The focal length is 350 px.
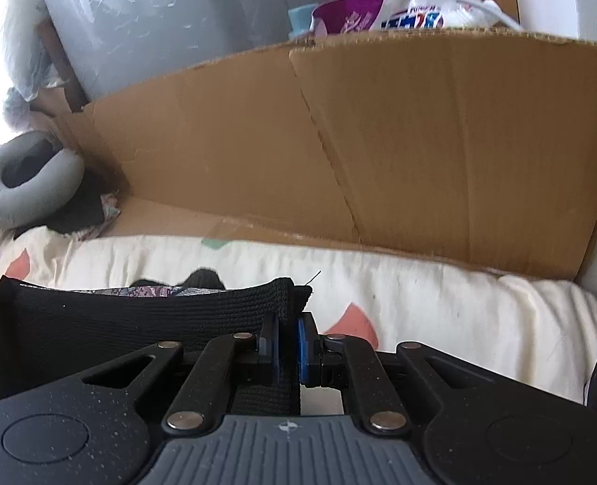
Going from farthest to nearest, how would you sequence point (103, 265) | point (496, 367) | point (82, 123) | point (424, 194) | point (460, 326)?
point (82, 123) → point (103, 265) → point (424, 194) → point (460, 326) → point (496, 367)

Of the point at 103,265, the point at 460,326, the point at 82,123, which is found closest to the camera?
the point at 460,326

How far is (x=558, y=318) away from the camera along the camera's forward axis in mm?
200

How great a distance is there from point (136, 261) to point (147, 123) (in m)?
0.206

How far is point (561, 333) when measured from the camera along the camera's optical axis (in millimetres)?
190

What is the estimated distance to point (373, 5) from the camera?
252 millimetres

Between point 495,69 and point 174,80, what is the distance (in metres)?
0.344

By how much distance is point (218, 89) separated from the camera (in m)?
0.335

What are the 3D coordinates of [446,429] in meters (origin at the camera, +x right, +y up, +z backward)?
(0.027, -0.033, -0.052)

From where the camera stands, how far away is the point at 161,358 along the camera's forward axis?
0.257ft

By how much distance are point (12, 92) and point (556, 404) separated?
900mm

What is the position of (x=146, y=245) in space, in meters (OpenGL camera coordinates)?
(-0.217, -0.004, -0.462)

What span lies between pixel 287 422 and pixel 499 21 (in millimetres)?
289

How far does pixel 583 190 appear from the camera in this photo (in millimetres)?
181

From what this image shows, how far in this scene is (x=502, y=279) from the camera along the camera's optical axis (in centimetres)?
25.4

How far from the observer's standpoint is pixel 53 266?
48.6 cm

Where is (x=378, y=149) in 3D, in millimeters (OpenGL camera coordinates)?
(64, 75, -269)

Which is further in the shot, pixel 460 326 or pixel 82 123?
pixel 82 123

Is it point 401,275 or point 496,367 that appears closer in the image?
point 496,367

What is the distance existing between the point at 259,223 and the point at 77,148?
0.513 meters

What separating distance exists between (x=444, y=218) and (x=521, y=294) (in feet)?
0.310

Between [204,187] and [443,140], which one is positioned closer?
[443,140]

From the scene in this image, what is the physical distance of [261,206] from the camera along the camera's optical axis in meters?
0.431
